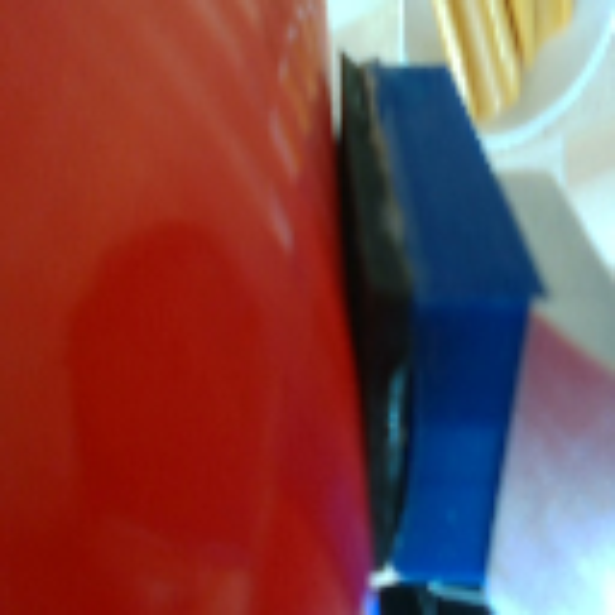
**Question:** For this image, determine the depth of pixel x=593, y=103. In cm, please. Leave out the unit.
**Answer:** 36.2

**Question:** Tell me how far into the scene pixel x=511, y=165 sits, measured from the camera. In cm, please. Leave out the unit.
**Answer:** 38.2

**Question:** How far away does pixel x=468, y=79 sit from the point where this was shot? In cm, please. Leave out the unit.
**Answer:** 31.1

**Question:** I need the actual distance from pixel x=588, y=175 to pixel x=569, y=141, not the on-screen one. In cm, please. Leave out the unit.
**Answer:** 2.7

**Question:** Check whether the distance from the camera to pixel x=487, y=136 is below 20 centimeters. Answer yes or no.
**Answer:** no

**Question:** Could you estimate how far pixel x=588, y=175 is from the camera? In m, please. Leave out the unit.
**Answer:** 0.389

